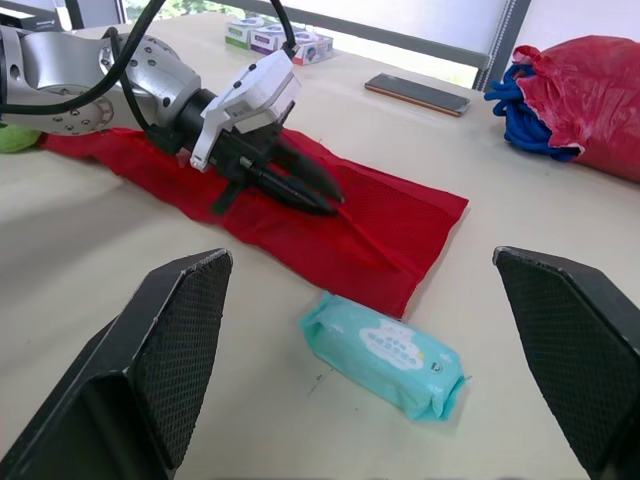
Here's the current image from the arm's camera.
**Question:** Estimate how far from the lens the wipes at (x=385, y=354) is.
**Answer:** about 224 millimeters

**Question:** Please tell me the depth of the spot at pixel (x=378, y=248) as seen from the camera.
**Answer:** about 308 millimeters

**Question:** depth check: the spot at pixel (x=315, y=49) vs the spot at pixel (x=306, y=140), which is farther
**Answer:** the spot at pixel (x=315, y=49)

